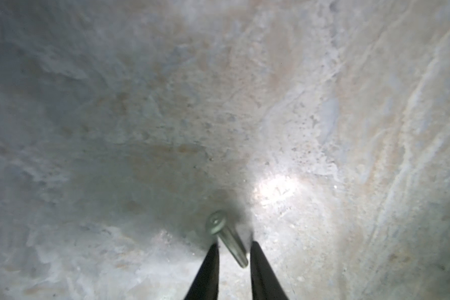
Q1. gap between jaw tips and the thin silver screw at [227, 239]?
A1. 8 millimeters.

